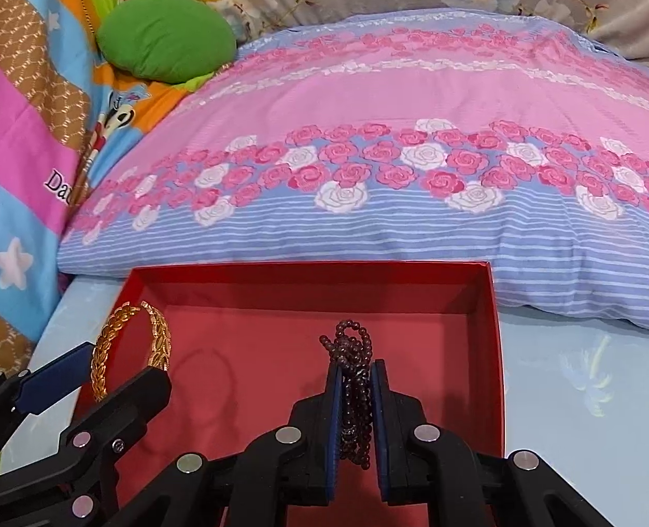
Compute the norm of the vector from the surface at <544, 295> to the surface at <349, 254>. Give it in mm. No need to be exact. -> 118mm.
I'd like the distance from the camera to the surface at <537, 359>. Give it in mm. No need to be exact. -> 147mm.
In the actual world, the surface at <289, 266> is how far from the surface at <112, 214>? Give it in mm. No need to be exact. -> 280mm.
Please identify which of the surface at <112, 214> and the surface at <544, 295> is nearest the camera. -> The surface at <544, 295>.
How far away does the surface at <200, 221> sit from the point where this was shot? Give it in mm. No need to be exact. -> 249mm.
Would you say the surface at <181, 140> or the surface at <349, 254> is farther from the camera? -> The surface at <181, 140>.
